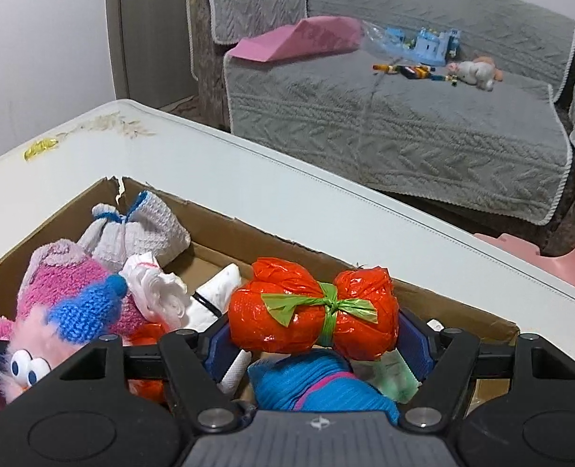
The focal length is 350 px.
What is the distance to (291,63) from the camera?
105.2cm

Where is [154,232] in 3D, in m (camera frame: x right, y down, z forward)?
(-0.089, -0.001, 0.225)

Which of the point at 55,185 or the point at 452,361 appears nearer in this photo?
the point at 452,361

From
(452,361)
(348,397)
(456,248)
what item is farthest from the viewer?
(456,248)

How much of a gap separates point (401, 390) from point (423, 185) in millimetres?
862

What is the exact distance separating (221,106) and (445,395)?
4.586 feet

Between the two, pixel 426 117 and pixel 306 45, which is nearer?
pixel 426 117

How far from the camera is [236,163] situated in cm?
38.4

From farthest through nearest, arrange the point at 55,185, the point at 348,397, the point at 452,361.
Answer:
the point at 55,185, the point at 348,397, the point at 452,361

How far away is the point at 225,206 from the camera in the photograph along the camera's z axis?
325 millimetres

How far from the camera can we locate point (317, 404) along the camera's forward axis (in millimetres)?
124

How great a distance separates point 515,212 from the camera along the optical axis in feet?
2.586

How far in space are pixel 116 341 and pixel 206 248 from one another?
0.176m

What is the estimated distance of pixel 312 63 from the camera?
40.95 inches

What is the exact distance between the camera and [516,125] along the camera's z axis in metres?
0.733

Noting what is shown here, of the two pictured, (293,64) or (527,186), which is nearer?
(527,186)

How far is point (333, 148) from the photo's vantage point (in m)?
1.055

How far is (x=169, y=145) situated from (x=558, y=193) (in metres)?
0.861

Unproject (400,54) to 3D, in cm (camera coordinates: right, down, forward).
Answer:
(38.0, -62.8, 107.3)

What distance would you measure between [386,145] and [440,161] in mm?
162

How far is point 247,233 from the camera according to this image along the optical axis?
0.232m

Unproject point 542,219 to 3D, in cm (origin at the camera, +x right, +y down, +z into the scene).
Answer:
(66.1, -3.9, 74.8)

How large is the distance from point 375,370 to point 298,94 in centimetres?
99.1
